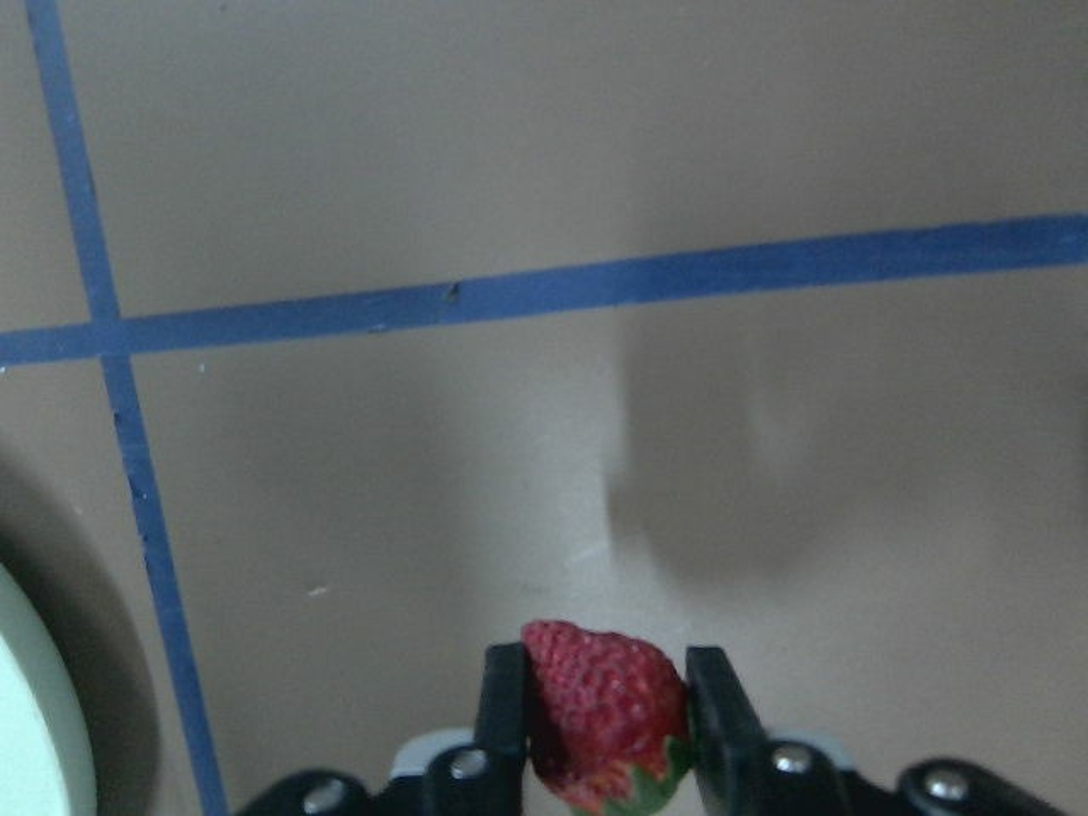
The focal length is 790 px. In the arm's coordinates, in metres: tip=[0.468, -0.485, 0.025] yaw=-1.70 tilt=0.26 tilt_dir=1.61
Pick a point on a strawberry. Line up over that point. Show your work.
Strawberry: pixel (599, 716)
Going straight down, the gripper lands at: (606, 694)
Offset right in the picture ~ 0.004 m
Offset up in the picture ~ 0.010 m (measured parallel to the ground, though from here the point appears below the landing spot)
Picture right, in the arm's axes = (cos(yaw), sin(yaw)) = (cos(-1.70), sin(-1.70)) = (-0.129, -0.992)
Picture up, in the arm's axes = (-sin(yaw), cos(yaw)) = (0.992, -0.129)
Move = offset right * picture right + offset up * picture up = 0.004 * (-0.129, -0.992) + 0.010 * (0.992, -0.129) = (0.009, -0.005) m
Target = tip + move = (0.468, -0.485) + (0.009, -0.005) = (0.477, -0.490) m
Length of the move = sqrt(0.009**2 + (-0.005)**2) = 0.010 m
Already lined up (within 0.02 m)? 0.010 < 0.02, so yes
